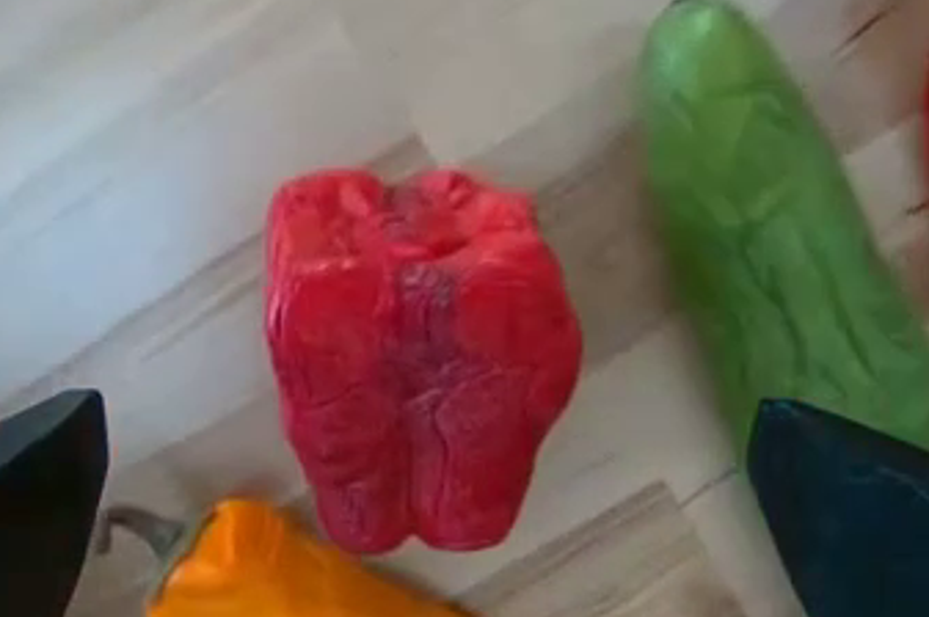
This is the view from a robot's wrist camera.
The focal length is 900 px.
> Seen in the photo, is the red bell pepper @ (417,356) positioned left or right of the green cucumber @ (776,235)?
left
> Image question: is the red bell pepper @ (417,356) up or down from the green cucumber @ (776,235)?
down
